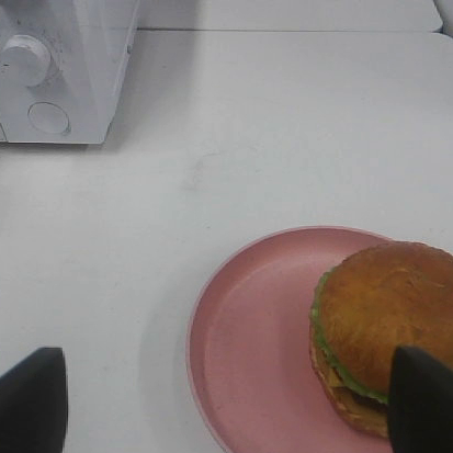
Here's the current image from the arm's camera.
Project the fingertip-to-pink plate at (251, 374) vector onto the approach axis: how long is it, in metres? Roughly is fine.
Around 0.22 metres.

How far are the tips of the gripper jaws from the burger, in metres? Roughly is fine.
Around 0.21 metres.

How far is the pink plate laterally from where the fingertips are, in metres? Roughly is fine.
0.02 metres right.

